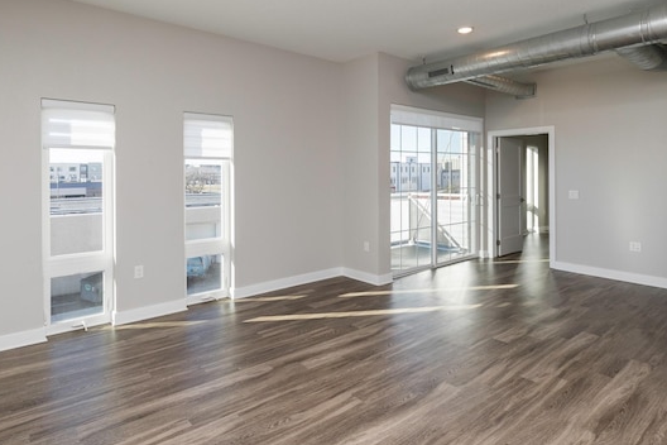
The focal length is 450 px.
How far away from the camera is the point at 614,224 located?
19.2ft

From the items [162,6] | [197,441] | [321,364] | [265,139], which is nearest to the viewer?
[197,441]

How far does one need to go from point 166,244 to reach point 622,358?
13.2 ft

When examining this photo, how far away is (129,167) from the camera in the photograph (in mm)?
4160

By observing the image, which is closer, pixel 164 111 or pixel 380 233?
pixel 164 111

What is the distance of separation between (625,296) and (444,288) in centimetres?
195

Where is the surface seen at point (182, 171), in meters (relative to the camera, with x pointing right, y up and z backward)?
(-1.53, 0.52, -4.52)

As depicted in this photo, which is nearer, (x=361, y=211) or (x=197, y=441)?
(x=197, y=441)

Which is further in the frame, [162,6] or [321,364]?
[162,6]

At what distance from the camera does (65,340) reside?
146 inches

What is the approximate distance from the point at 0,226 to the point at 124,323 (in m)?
1.31

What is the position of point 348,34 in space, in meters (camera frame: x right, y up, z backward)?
(0.15, 1.97, -4.76)

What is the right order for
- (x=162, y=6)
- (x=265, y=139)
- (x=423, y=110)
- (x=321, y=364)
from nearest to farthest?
1. (x=321, y=364)
2. (x=162, y=6)
3. (x=265, y=139)
4. (x=423, y=110)

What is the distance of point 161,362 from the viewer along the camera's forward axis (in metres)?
3.29

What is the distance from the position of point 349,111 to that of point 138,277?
3.31 m

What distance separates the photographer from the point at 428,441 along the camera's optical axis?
89.8 inches

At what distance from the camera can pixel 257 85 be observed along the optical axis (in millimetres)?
5085

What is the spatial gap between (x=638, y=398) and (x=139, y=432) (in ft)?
9.50

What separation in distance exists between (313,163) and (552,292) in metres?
3.23

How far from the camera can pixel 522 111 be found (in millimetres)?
6776

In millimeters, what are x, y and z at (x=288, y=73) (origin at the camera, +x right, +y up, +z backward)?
(-540, 1777, -5404)

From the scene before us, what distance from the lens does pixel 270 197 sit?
209 inches

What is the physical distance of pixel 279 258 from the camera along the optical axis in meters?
5.44
